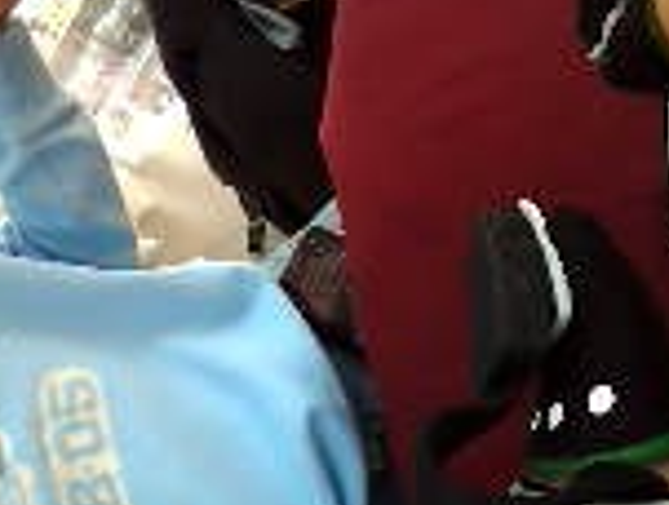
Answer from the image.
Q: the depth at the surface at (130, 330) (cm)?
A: 20.7 cm
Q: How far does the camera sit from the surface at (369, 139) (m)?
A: 0.178 m
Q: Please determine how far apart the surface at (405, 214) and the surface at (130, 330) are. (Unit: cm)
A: 19.3 cm
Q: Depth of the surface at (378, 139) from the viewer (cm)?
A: 17.6 cm
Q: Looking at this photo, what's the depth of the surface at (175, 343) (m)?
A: 0.218 m
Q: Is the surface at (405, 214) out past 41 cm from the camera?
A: nope
